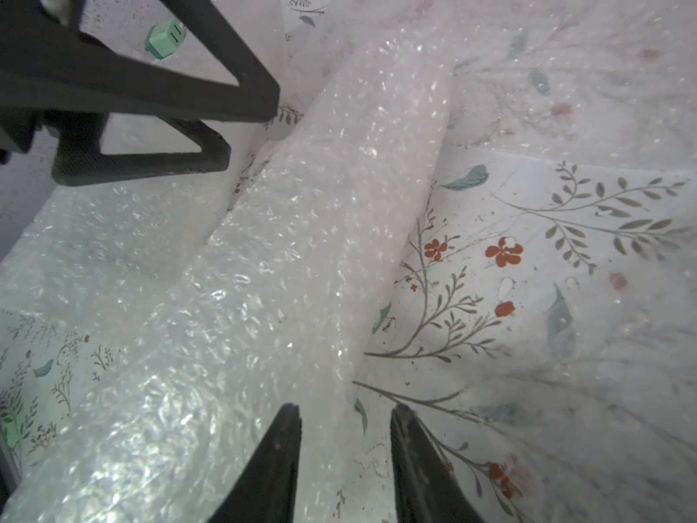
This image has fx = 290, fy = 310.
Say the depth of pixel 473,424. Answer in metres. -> 0.137 metres.
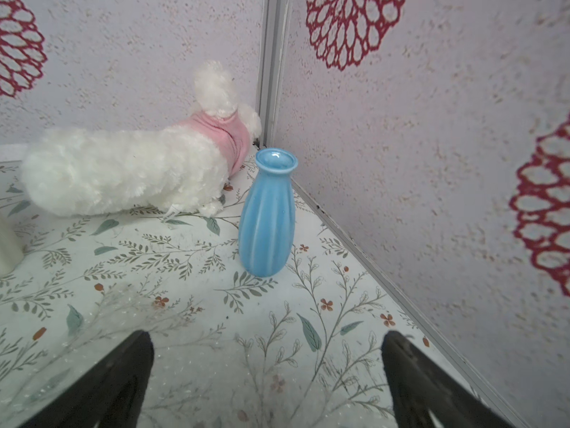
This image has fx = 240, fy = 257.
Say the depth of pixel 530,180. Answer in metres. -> 0.222 metres.
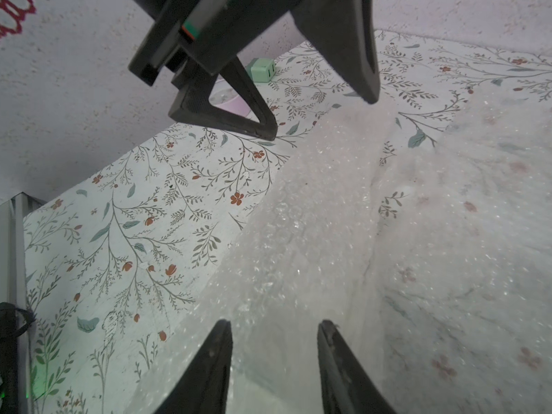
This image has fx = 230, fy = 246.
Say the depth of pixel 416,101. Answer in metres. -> 0.332 metres.
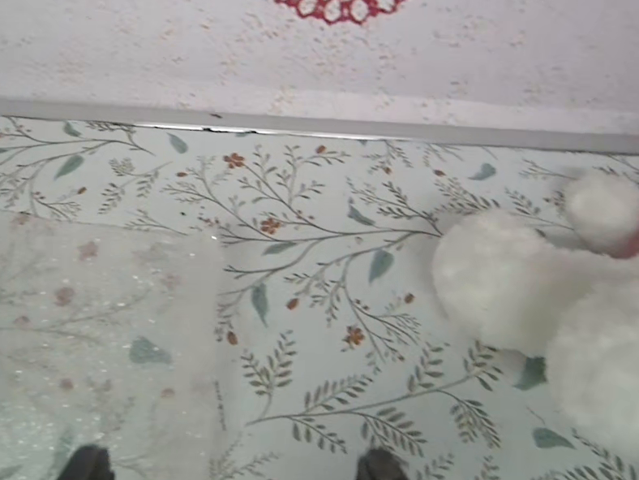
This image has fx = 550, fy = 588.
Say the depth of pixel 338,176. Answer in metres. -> 0.485 metres.
